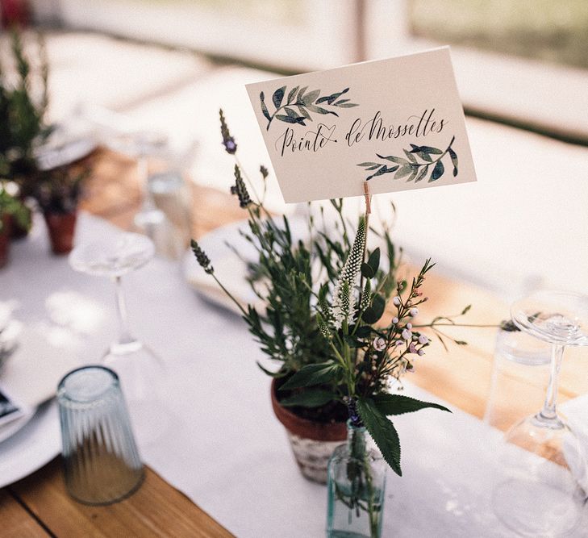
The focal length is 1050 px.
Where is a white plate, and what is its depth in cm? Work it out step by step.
Position in the image: (229, 264)
Edges: (197, 289), (294, 217)
Size in pixels = √((294 - 197)² + (289 - 217)²) = 121 px
Physical size ≈ 14.0 cm
Depth = focal length · physical size / size in pixels = 1050 · 14.0 / 121 = 121.5 cm
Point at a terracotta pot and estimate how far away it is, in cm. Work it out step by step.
Position in the image: (310, 439)
Edges: (272, 381), (326, 482)
Size in pixels = √((326 - 272)² + (482 - 381)²) = 115 px
Physical size ≈ 9.7 cm
Depth = focal length · physical size / size in pixels = 1050 · 9.7 / 115 = 88.6 cm
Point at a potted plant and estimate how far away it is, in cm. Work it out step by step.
Position in the image: (304, 317)
Edges: (220, 114), (323, 481)
Size in pixels = √((323 - 220)² + (481 - 114)²) = 381 px
Physical size ≈ 31.6 cm
Depth = focal length · physical size / size in pixels = 1050 · 31.6 / 381 = 87.1 cm
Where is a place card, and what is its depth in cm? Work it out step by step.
Position in the image: (364, 127)
Edges: (263, 134), (463, 121)
Size in pixels = √((463 - 263)² + (134 - 121)²) = 200 px
Physical size ≈ 14.7 cm
Depth = focal length · physical size / size in pixels = 1050 · 14.7 / 200 = 77.2 cm
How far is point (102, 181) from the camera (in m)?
1.556
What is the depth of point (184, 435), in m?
0.989
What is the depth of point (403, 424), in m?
0.981
